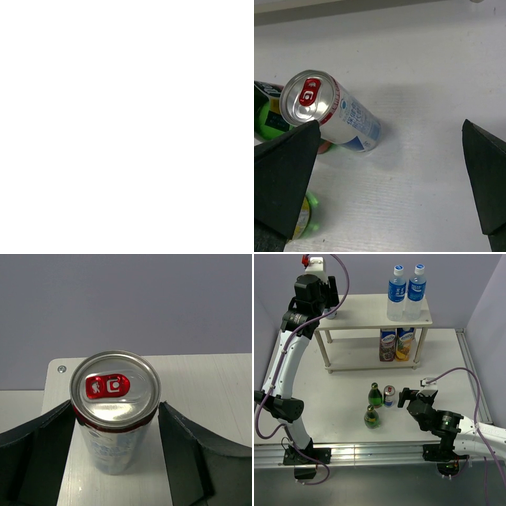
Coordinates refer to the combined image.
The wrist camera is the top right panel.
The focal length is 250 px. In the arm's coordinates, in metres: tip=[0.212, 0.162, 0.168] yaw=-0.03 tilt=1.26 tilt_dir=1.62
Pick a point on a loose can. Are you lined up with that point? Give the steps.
Loose can: at (332, 113)
Where the gripper would land if lowered straight down: (428, 162)
Error right in the image: about -0.059 m
Error up in the image: about 0.024 m
Image right, in the arm's axes = (cos(yaw), sin(yaw)) = (cos(-0.03), sin(-0.03)) = (1.000, -0.030)
Image up, in the arm's axes = (-sin(yaw), cos(yaw)) = (0.030, 1.000)
Move = error right * image right + error up * image up = -0.059 * (1.000, -0.030) + 0.024 * (0.030, 1.000) = (-0.058, 0.026) m
Goal = tip + move = (0.212, 0.162) + (-0.058, 0.026) = (0.154, 0.188) m
Distance to move = sqrt((-0.058)^2 + 0.026^2) = 0.064 m
Lined up (within 0.02 m)? 0.064 >= 0.02, so no
